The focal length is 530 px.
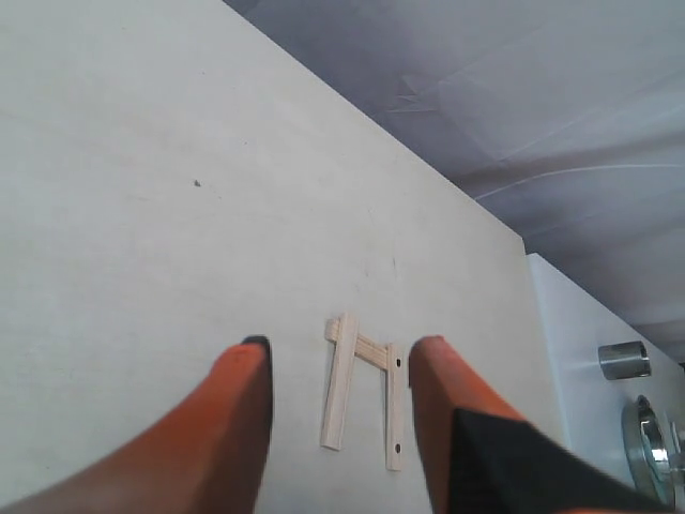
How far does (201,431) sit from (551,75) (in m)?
0.773

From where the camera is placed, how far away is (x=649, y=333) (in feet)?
5.644

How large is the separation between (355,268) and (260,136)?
16.0 cm

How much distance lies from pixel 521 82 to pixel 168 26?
51.4 centimetres

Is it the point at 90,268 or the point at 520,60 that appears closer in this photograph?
the point at 90,268

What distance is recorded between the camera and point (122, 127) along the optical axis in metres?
0.359

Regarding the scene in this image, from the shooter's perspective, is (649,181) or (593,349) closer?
(649,181)

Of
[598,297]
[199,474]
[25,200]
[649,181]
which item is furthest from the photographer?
[598,297]

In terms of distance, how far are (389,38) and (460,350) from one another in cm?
40.9

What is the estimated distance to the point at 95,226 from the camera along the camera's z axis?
32.1 cm

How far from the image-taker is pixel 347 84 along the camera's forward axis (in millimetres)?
761

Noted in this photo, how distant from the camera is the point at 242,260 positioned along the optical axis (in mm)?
407

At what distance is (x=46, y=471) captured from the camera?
0.260 meters

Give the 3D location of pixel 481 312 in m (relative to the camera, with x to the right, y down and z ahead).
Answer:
(0.197, 0.112, 0.743)

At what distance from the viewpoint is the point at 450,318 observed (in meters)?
0.659

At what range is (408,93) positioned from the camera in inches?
30.53

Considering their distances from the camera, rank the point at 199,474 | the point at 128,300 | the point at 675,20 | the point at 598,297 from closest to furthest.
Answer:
the point at 199,474
the point at 128,300
the point at 675,20
the point at 598,297

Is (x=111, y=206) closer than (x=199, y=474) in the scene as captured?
No

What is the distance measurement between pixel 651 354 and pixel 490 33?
55.99 inches

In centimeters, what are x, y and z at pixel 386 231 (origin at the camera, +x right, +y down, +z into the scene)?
(5.3, -0.1, 60.1)

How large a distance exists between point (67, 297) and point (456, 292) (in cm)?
50.6

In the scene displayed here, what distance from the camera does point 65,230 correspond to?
0.306 meters

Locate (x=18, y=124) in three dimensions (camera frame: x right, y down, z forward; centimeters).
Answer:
(-18.4, -6.1, 30.4)
